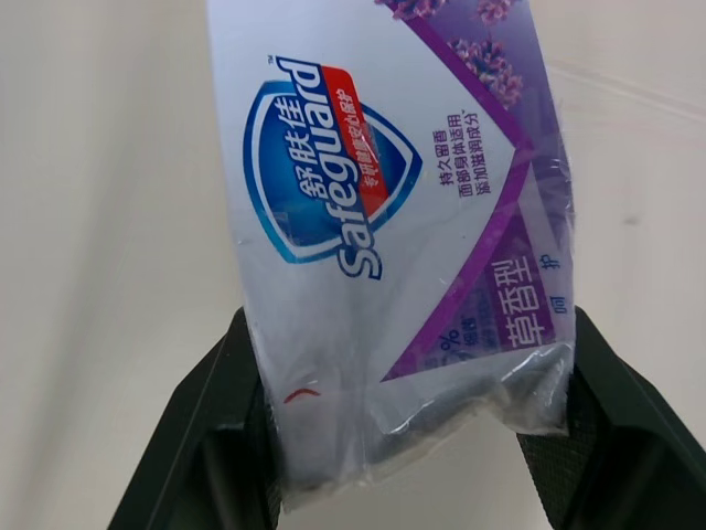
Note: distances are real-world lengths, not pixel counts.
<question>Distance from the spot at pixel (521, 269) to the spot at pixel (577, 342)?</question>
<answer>1.7 cm</answer>
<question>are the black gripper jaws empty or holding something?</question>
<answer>Holding something</answer>
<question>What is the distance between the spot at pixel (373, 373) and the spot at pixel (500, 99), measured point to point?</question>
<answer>5.0 cm</answer>
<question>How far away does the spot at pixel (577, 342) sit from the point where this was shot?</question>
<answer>7.0 cm</answer>
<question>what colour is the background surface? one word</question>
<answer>White</answer>
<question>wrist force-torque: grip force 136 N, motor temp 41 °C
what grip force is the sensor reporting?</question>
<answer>136 N</answer>
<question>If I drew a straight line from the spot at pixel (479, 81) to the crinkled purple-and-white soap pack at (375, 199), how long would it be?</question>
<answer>2.8 cm</answer>
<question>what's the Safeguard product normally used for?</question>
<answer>It's used for washing and cleaning the skin.</answer>
